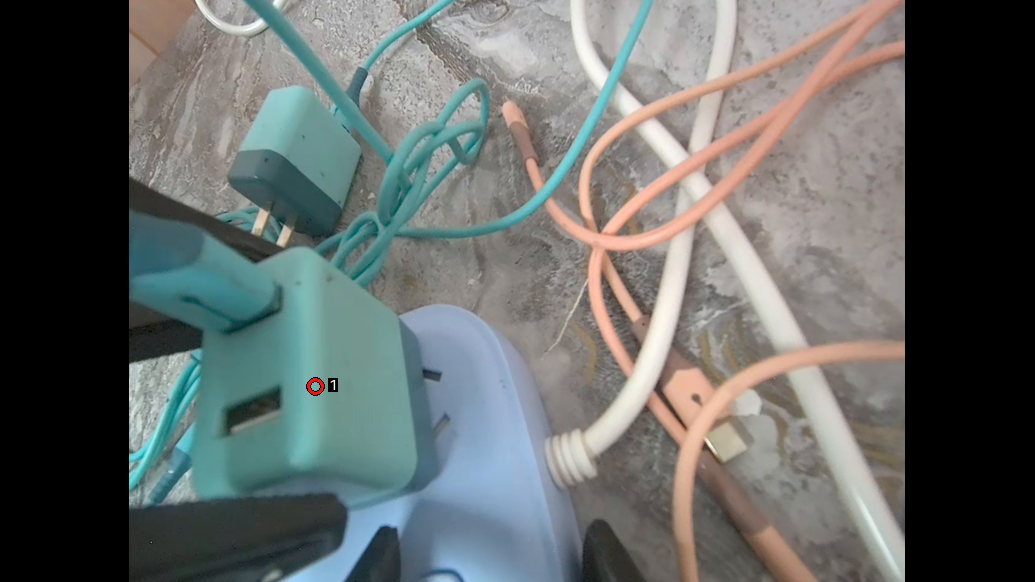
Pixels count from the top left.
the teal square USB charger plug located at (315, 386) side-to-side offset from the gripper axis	Left: 2.5 centimeters
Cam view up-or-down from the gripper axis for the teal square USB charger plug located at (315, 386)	Up
